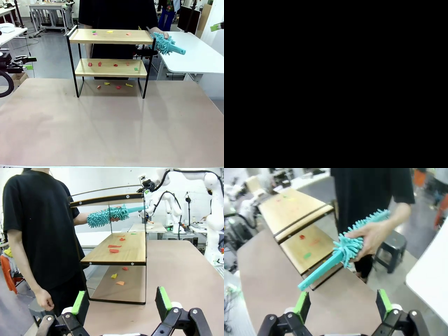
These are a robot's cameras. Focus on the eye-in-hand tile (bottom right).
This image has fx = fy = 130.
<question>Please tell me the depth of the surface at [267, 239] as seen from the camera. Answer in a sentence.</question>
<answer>The distance from the camera to the surface at [267, 239] is 39.8 inches.</answer>
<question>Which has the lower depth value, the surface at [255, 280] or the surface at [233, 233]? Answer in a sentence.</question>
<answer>Between the surface at [255, 280] and the surface at [233, 233], the one that comes first in depth is the surface at [255, 280].</answer>
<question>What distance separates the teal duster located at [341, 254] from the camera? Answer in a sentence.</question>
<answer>Measured from the camera, the teal duster located at [341, 254] is 13.4 inches away.</answer>
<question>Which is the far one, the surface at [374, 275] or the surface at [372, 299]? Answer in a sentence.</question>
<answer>Out of the surface at [374, 275] and the surface at [372, 299], the one further from the camera is the surface at [374, 275].</answer>
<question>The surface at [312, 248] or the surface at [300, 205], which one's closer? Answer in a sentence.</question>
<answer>In the depth comparison of the surface at [300, 205] and the surface at [312, 248], the closer one is the surface at [300, 205].</answer>
